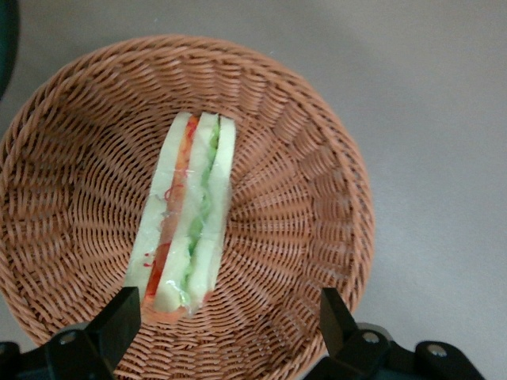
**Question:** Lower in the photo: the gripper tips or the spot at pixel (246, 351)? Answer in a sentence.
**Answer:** The spot at pixel (246, 351) is lower in the photo.

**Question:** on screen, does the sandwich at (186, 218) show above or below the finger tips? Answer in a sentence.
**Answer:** The sandwich at (186, 218) appears above the finger tips in the 2D image.

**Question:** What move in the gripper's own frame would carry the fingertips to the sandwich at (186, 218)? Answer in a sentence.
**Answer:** Getting the fingertips onto the sandwich at (186, 218) requires moving 3.0 cm to the left, 3.3 cm up and 3.1 cm forward.

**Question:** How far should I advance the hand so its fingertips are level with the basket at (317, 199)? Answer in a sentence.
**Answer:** Ignoring sideways offset, the basket at (317, 199) is ahead of the fingertips along the gripper's axis by 10.9 cm.

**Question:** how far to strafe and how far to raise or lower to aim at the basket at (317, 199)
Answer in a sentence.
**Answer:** For a straight-on approach to the basket at (317, 199), shift the end effector 6.6 cm to the right and 3.0 cm up.

